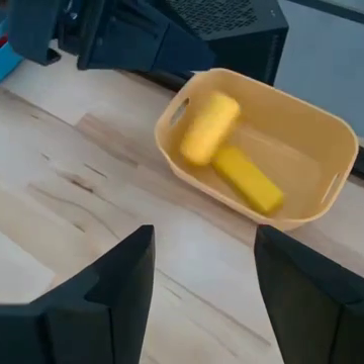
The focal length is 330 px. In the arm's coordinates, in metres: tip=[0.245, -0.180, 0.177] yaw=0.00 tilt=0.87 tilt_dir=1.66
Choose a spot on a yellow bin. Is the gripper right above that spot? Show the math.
Yellow bin: at (332, 152)
Where the gripper would land: (210, 313)
Error right in the image ≈ 0.113 m
Error up in the image ≈ 0.125 m
Image right, in the arm's axes = (cos(yaw), sin(yaw)) = (cos(0.00), sin(0.00)) = (1.000, 0.000)
Image up, in the arm's axes = (-sin(yaw), cos(yaw)) = (0.000, 1.000)
Move = error right × image right + error up × image up = 0.113 × (1.000, 0.000) + 0.125 × (0.000, 1.000) = (0.113, 0.125) m
New position = tip + move = (0.245, -0.180) + (0.113, 0.125) = (0.358, -0.055) m
Length of the move = √(0.113² + 0.125²) = 0.169 m
Lined up (within 0.02 m)? 0.169 ≥ 0.02, so no
